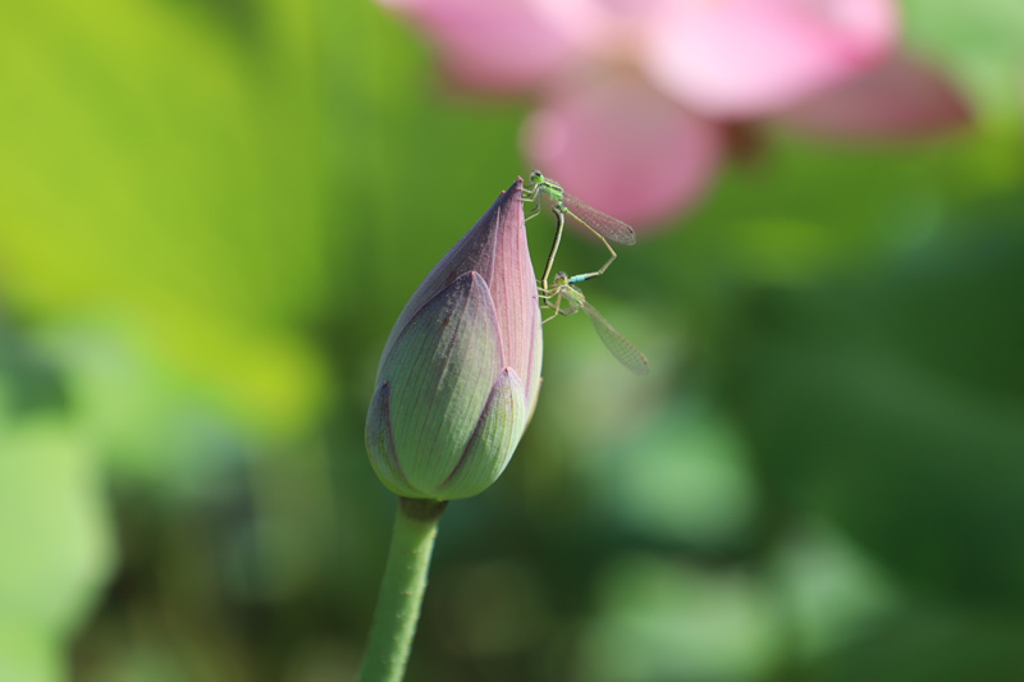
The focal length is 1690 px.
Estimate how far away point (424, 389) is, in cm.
28.1
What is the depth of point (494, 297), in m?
0.279
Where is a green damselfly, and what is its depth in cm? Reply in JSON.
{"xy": [579, 216], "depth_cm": 37.0}
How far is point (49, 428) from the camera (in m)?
0.438
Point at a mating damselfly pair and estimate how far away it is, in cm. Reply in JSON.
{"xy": [563, 283], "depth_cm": 32.9}
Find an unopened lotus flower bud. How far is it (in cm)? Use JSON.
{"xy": [461, 366], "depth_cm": 27.9}
